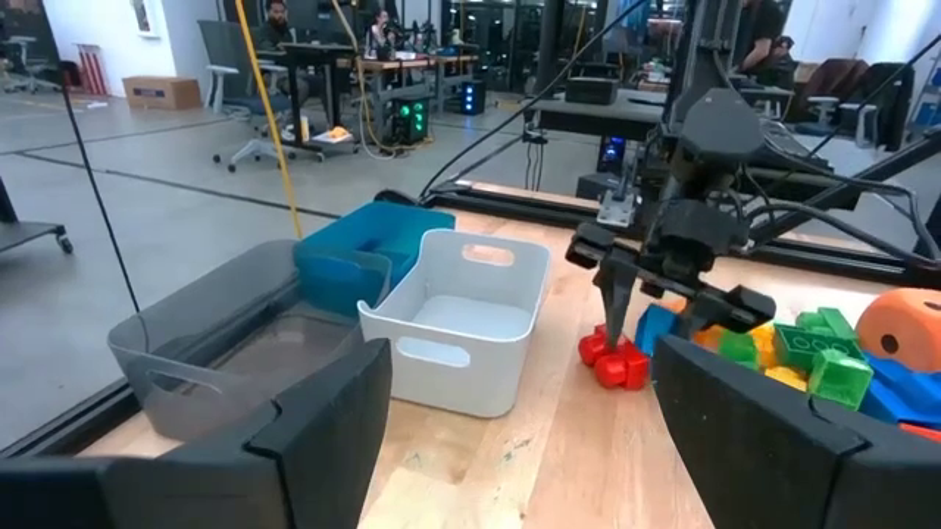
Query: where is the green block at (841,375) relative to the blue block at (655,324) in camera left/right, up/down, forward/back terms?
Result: 4.7 in right, 1.3 in down, 3.0 in back
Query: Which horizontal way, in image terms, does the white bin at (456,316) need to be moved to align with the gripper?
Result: right
